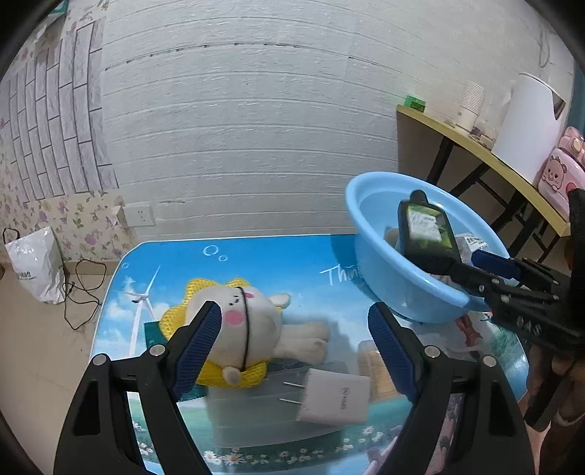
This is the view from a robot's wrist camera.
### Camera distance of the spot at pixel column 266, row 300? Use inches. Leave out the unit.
7.0

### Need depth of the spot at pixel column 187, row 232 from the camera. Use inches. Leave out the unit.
29.3

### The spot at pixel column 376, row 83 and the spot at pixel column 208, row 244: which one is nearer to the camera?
spot at pixel column 208, row 244

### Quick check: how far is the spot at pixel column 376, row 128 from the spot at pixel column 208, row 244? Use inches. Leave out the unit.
23.8

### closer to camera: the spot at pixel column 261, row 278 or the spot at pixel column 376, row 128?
spot at pixel column 261, row 278

